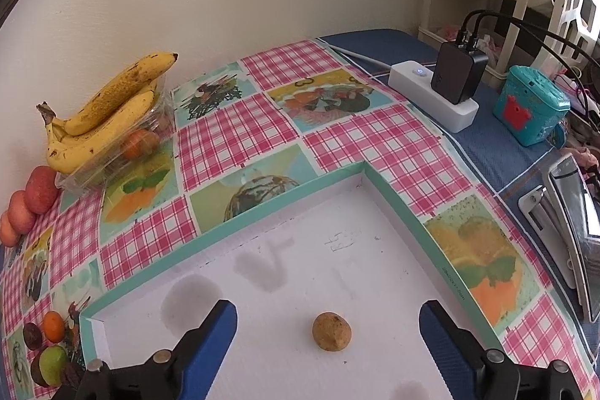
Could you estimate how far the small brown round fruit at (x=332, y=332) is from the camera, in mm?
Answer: Approx. 143 mm.
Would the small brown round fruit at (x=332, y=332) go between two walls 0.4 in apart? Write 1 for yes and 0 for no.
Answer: 0
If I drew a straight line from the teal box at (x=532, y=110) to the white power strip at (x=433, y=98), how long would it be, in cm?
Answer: Approx. 12 cm.
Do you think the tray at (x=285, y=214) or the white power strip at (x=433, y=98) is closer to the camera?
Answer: The tray.
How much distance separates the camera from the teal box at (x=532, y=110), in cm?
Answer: Approx. 20 cm.
